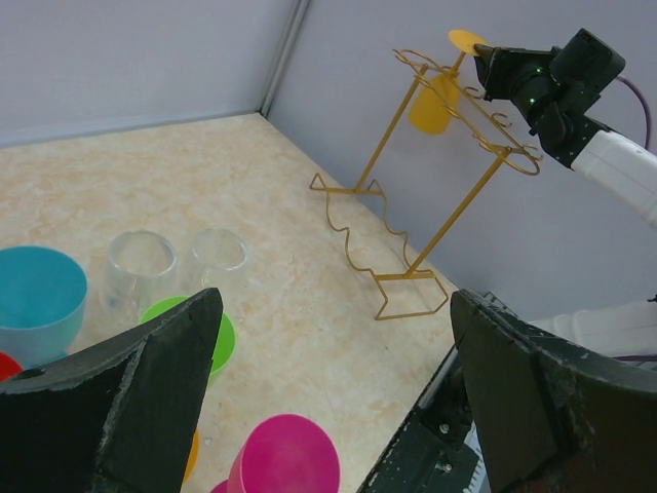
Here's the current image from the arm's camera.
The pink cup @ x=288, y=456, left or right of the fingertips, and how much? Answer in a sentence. For the fingers to line up with the pink cup @ x=288, y=456, the hand should shift 1.6 inches to the left.
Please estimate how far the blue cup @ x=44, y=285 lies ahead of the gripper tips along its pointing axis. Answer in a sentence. Looking down the gripper's axis, the fingertips are behind the blue cup @ x=44, y=285 by 4.8 inches.
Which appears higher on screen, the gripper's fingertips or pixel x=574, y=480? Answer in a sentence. The gripper's fingertips are higher in the shot.
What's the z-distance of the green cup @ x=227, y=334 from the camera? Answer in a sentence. The green cup @ x=227, y=334 is at a depth of 14.6 inches.
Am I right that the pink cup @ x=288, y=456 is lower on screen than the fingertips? Yes.
